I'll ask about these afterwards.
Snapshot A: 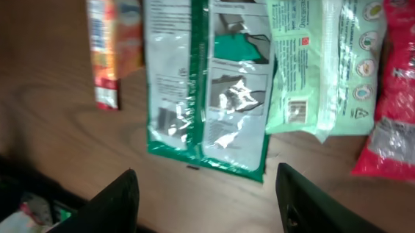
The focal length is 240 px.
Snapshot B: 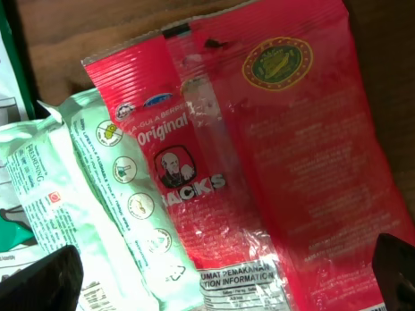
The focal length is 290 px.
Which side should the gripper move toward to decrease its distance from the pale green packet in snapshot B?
Left
